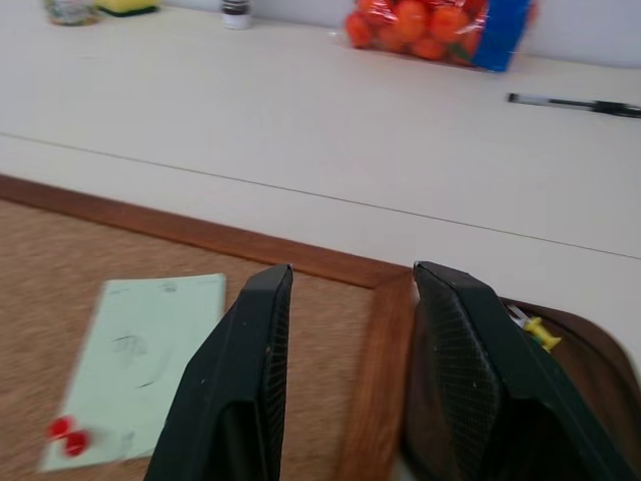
* **the tray near x=592, y=372 depth value:** 16.1 centimeters
* **Euclidean distance the yellow pushpin near x=538, y=328 to the spot at pixel x=20, y=140:** 33.9 centimeters
* **viewer distance to the yellow pushpin near x=538, y=328:** 17.0 centimeters
* **distance camera to the spot at pixel x=397, y=460:** 12.8 centimeters
* **closer to viewer the spot at pixel x=73, y=213 vs the spot at pixel x=124, y=13:** the spot at pixel x=73, y=213
